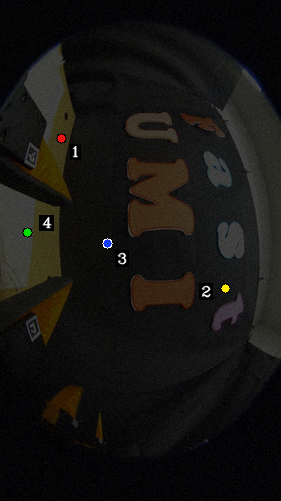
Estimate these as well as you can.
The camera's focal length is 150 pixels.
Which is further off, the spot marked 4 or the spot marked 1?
The spot marked 1.
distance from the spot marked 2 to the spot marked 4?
1.026 m.
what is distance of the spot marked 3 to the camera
0.617 m.
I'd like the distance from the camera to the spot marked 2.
0.639 m.
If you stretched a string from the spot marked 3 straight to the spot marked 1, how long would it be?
0.675 m.
